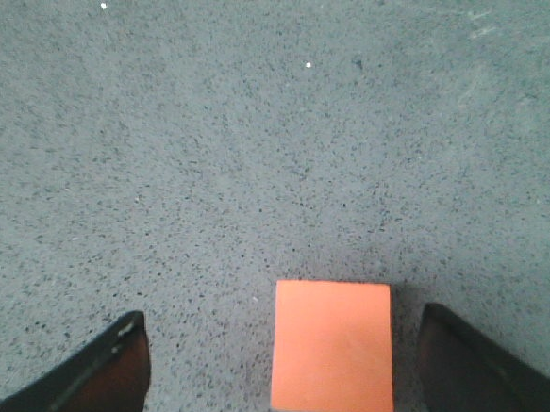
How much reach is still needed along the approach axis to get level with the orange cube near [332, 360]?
9.0 centimetres
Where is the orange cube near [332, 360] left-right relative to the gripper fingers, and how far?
right by 2.1 centimetres
